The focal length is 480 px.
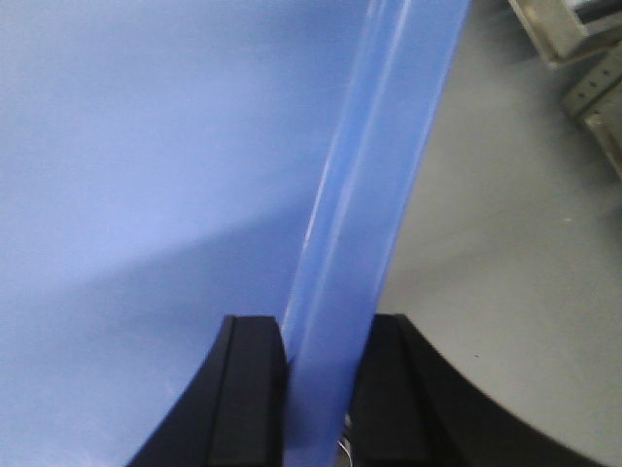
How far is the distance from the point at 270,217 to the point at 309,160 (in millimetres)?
25

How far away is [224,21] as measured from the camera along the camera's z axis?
186 mm

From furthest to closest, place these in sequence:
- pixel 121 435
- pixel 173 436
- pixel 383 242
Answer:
pixel 121 435 > pixel 383 242 > pixel 173 436

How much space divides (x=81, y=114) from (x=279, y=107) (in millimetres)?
75

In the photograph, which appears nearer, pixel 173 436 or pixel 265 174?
pixel 173 436

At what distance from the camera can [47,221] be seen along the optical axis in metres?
0.181

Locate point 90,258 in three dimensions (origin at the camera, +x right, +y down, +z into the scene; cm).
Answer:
(-8.0, 1.5, 17.6)

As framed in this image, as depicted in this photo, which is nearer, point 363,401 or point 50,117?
point 363,401

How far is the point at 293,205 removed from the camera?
0.571 feet

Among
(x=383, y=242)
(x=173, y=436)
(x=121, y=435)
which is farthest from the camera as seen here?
(x=121, y=435)

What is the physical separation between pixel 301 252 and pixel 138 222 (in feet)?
0.200

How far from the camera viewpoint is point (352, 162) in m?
0.112

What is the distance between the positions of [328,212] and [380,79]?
0.188 ft

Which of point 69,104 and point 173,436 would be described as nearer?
point 173,436

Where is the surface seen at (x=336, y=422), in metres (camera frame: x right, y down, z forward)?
(0.006, 0.043, 0.100)

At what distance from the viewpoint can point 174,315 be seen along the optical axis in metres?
0.173

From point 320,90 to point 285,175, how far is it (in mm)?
34

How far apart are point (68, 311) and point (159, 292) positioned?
1.32 inches

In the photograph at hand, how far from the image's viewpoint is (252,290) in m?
0.170

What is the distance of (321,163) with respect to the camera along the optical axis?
175mm

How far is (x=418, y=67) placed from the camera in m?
0.111

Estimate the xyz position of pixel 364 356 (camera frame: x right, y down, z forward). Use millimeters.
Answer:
(11, 28, 95)

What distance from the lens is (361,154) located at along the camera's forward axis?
0.110m
